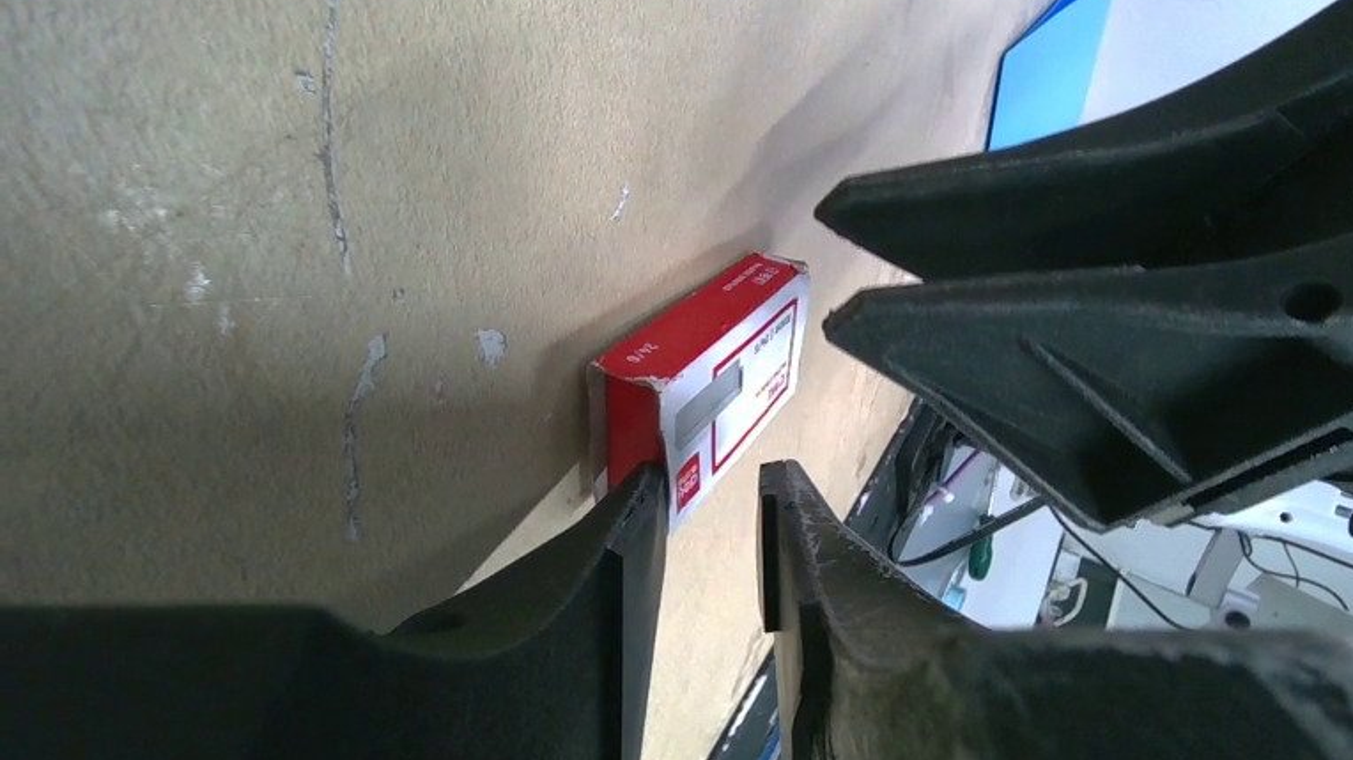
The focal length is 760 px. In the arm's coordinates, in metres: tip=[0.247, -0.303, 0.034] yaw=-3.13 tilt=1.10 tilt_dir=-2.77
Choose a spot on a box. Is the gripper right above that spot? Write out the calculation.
Box: pixel (696, 378)
Going straight down, the gripper lands at: (607, 436)
Offset right in the picture ≈ 0.005 m
Offset up in the picture ≈ 0.017 m
Picture right, in the arm's axes = (cos(yaw), sin(yaw)) = (cos(-3.13), sin(-3.13)) = (-1.000, -0.012)
Picture up, in the arm's axes = (-sin(yaw), cos(yaw)) = (0.012, -1.000)
Move = offset right × picture right + offset up × picture up = 0.005 × (-1.000, -0.012) + 0.017 × (0.012, -1.000) = (-0.005, -0.017) m
Target = tip + move = (0.247, -0.303) + (-0.005, -0.017) = (0.242, -0.320) m
Length of the move = √((-0.005)² + (-0.017)²) = 0.018 m
Lined up (within 0.02 m)? 0.018 < 0.02, so yes
